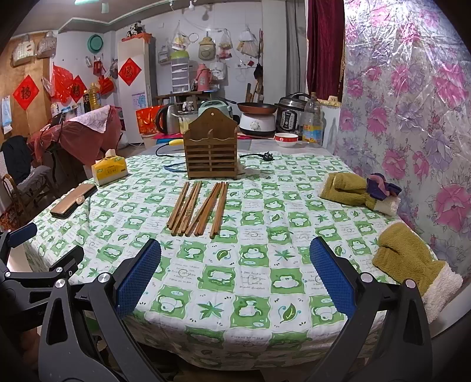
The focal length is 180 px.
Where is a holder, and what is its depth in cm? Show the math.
Location: (210, 150)
Edges: (183, 145), (237, 142)
Span in pixels = √((237 - 183)² + (145 - 142)²) = 54 px
Actual span ≈ 14.5 cm
Depth = focal length · actual span / span in pixels = 180 · 14.5 / 54 = 48.3 cm
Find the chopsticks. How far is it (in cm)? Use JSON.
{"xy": [208, 211], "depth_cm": 35.8}
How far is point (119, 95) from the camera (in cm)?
229.2
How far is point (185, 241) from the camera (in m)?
0.284
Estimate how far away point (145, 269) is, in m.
0.086
